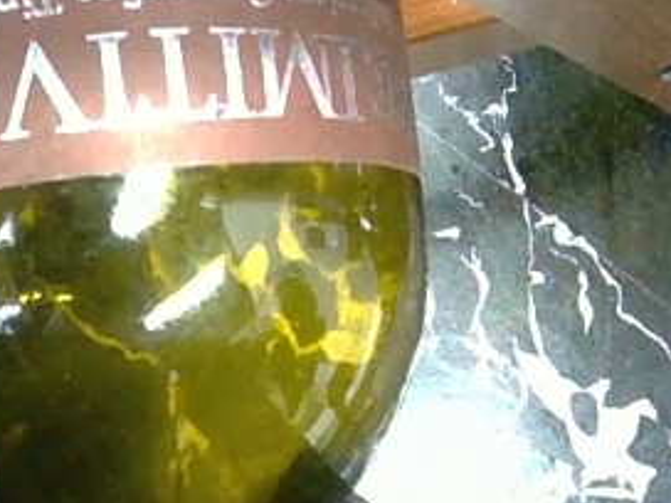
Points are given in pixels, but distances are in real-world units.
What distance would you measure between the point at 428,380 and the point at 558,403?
0.094ft

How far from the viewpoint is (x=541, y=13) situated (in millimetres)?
110

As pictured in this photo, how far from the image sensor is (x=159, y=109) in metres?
0.089

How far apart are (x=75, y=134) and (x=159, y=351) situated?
2.0 cm

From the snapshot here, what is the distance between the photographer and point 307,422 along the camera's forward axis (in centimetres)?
10.1

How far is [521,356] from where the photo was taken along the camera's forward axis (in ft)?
0.736

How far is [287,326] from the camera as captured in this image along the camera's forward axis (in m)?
0.097

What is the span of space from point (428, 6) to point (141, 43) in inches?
2.07

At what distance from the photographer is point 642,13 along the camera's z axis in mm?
114

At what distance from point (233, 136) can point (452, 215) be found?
0.134 meters

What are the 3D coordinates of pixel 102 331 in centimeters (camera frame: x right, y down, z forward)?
(-2.0, 0.7, 8.9)

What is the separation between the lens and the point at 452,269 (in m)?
0.221

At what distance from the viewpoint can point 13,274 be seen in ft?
0.283

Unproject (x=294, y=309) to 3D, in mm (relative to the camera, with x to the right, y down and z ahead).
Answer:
(-4, 5, 97)

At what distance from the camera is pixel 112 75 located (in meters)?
0.088

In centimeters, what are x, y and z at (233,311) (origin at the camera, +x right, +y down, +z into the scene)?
(-0.9, 0.5, 9.4)

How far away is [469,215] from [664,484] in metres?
0.069

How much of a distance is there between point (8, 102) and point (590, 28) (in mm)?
60
